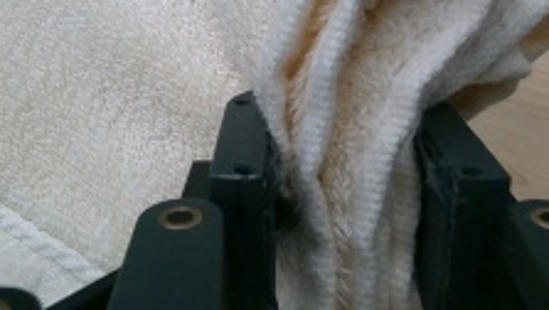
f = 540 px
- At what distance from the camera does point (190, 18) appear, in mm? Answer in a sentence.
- From where the picture was taken, point (190, 18) is about 98 millimeters away.
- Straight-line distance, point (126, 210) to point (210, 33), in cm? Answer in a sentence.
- Taking depth into account, point (126, 210) and point (210, 33) are 3.4 centimeters apart.
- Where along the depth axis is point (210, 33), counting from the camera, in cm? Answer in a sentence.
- Relative to the camera, point (210, 33) sits at a depth of 9.6 centimeters.
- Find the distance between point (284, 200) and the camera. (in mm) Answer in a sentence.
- Along the camera's viewing axis, point (284, 200) is 85 millimeters out.
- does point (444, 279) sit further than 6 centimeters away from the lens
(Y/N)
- Y.
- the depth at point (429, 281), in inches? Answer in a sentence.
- The z-distance from the camera to point (429, 281) is 3.2 inches.
